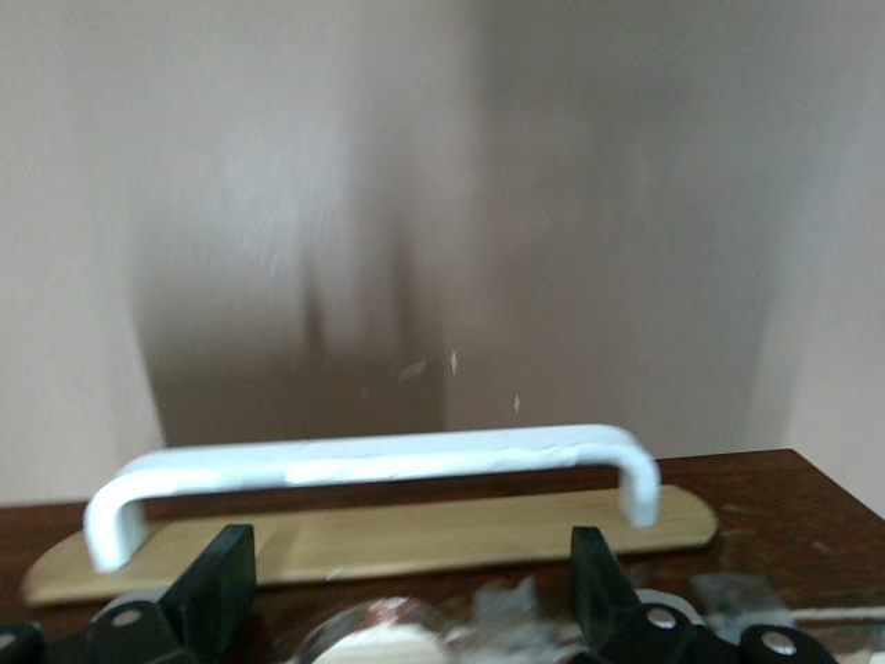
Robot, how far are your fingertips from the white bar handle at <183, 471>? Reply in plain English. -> Straight-line range from the fingertips to the white bar handle at <183, 471>: 7.0 centimeters.
